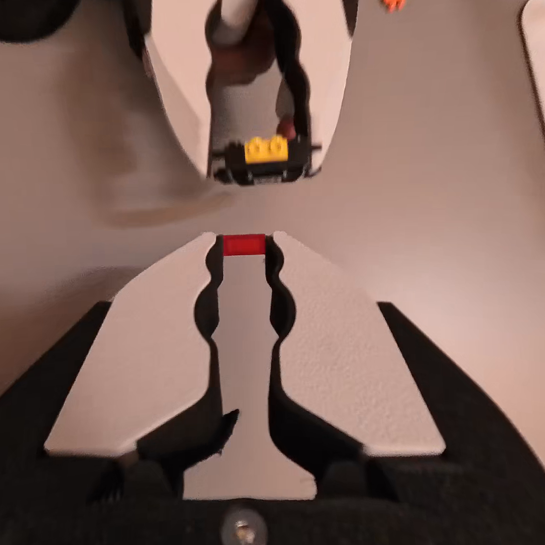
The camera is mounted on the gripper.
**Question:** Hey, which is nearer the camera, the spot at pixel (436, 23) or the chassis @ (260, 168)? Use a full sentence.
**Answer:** The nearer to the camera, of the spot at pixel (436, 23) and the chassis @ (260, 168), is the chassis @ (260, 168).

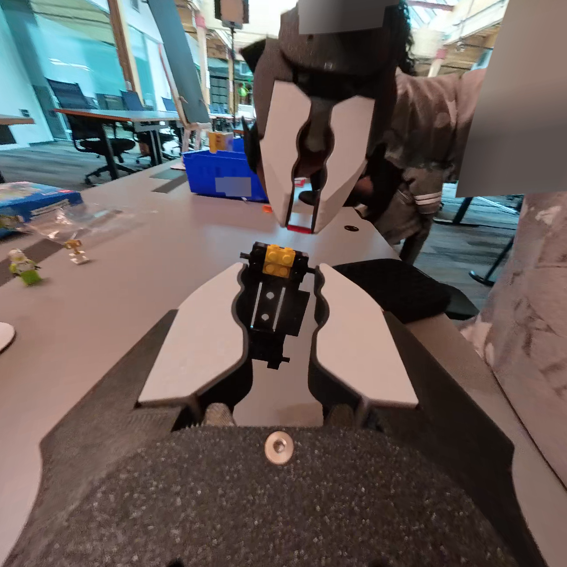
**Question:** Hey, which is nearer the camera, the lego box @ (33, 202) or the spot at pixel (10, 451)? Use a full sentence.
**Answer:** The nearer to the camera, of the lego box @ (33, 202) and the spot at pixel (10, 451), is the spot at pixel (10, 451).

